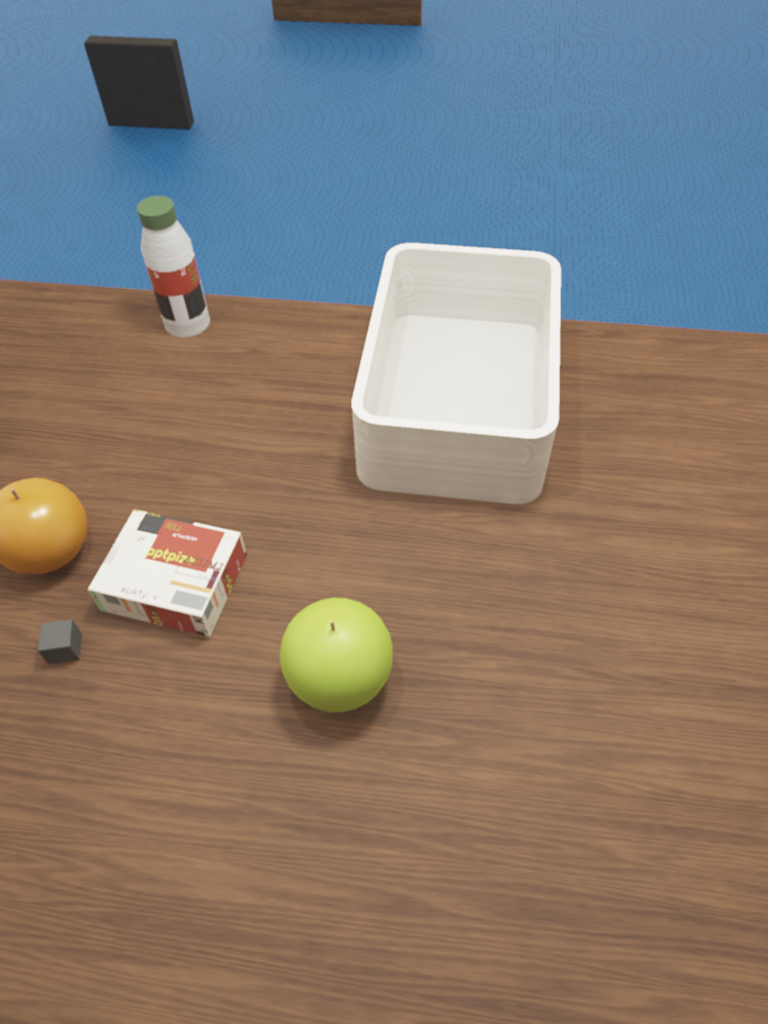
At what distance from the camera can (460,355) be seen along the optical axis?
2.309ft

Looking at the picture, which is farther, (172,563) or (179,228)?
(179,228)

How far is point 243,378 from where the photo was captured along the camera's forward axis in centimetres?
69.5

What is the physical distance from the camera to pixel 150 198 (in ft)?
2.14

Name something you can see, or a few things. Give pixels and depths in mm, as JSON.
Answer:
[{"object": "bottle", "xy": [172, 268], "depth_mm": 671}, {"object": "box", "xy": [169, 572], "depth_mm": 537}]

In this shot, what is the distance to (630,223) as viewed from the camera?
2.39 m

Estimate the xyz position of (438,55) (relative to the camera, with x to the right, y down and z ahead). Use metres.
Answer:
(0.217, -1.820, 3.105)

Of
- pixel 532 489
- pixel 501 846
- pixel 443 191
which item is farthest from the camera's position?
pixel 443 191

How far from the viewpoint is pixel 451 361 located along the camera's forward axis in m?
0.70

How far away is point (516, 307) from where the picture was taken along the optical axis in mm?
714

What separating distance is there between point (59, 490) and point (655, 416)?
476 mm

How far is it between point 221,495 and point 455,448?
190 millimetres

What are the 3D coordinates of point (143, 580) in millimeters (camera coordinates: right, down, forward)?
(-165, 47, 534)

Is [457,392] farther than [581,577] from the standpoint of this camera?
Yes

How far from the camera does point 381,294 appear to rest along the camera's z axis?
0.64 metres

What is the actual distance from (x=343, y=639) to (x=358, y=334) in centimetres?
35.7

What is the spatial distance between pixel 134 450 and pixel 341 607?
0.27 metres

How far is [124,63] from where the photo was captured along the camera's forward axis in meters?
2.62
